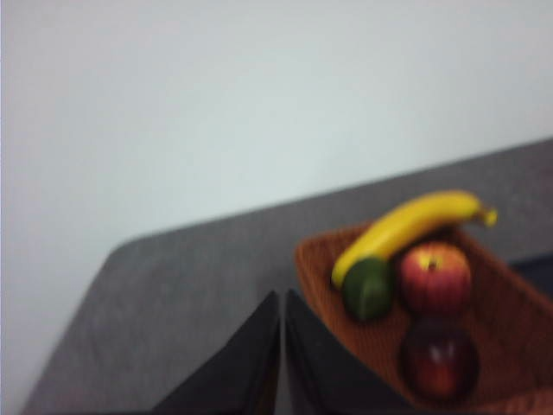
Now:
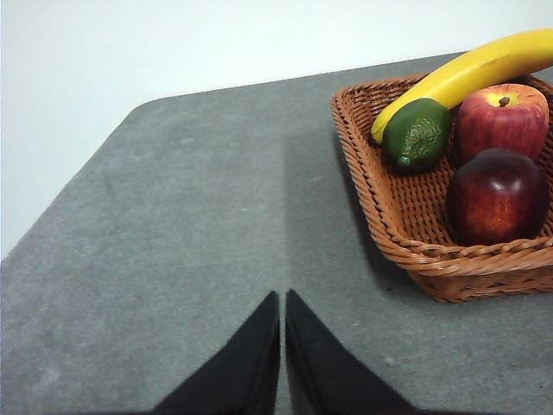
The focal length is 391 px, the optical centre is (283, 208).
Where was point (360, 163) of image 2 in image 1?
hidden
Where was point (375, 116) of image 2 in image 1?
[333, 261]
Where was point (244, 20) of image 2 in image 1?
[211, 168]
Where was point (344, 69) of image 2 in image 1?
[301, 199]
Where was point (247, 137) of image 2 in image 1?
[222, 281]
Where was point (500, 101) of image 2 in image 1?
[429, 266]
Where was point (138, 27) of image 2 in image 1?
[115, 181]
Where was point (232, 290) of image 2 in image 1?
out of view
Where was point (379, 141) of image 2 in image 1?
[339, 288]
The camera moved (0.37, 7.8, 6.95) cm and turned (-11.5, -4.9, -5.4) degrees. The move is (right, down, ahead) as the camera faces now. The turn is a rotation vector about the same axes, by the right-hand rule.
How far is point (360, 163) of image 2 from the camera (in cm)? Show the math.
Same point in image 1: hidden, so can't triangulate
Depth by eye ~ 29.5 cm
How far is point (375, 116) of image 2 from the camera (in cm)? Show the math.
Same point in image 1: (333, 261)
Lens distortion: small
With the camera's turn undone = (333, 261) rotated by (11.5, 4.9, 5.4) degrees = (365, 189)
Shift in y = 189 - 116 = 73 px
Pixels from centre = 189 - 208 = -19 px
Depth = (focal length * move down - pixels from centre * move ahead) / shift = (391 * 7.8 - (-19) * 6.95) / 73 = (3049.8 - (-132.05)) / 73 = 3181.85 / 73 = 43.6 cm
